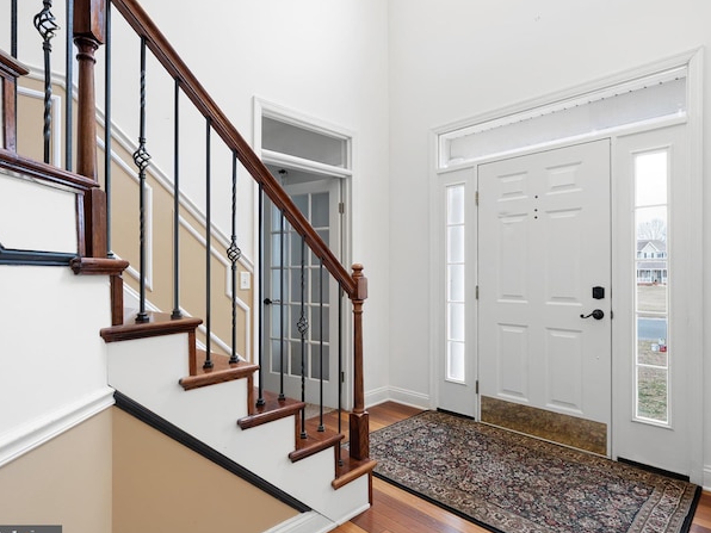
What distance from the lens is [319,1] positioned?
3.43 meters

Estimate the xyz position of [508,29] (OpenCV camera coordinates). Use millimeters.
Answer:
(1154, -1787, 3235)

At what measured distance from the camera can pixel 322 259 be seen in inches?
81.6

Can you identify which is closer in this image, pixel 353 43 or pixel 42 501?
pixel 42 501

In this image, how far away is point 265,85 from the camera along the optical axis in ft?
10.1

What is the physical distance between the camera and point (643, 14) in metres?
2.65

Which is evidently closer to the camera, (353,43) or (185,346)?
(185,346)

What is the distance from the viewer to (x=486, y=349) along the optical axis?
3.36 m

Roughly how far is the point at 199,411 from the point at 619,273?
8.51 feet

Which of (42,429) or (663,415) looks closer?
(42,429)

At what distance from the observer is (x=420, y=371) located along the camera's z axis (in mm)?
3764

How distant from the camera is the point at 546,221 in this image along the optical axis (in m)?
3.05

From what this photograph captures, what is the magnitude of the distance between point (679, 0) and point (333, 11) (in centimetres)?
238

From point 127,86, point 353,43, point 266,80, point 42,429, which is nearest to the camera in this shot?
point 42,429

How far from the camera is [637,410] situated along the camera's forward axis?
2.66 m

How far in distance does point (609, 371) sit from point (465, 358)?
104 cm

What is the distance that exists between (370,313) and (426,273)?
615 mm

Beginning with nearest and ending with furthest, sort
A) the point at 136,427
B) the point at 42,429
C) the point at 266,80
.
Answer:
the point at 42,429 → the point at 136,427 → the point at 266,80

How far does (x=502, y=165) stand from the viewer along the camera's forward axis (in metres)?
3.26

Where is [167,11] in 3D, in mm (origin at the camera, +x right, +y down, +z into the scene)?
(-1134, -1539, 2569)

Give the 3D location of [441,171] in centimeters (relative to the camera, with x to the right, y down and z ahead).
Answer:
(73, -81, 361)

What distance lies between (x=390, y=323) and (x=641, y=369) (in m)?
1.97

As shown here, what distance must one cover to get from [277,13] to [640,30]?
7.92ft
